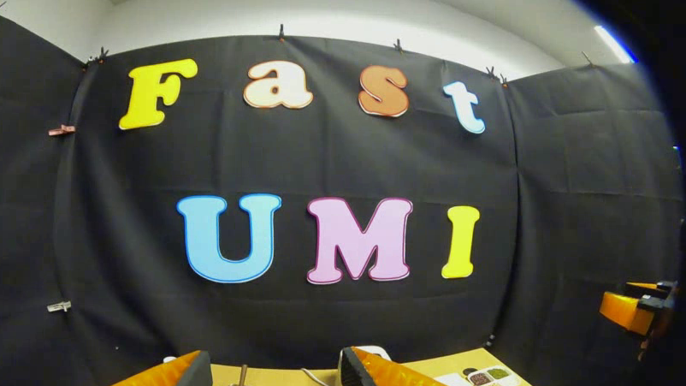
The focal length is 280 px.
[INFO] farther one between point (x=462, y=385) and point (x=467, y=254): point (x=467, y=254)
[INFO] point (x=322, y=349) distance from lens: 32 in
[INFO] estimated 3D distance, point (x=462, y=385) to point (x=263, y=179): 37 in
[INFO] point (x=375, y=62) z distance from camera: 40 in
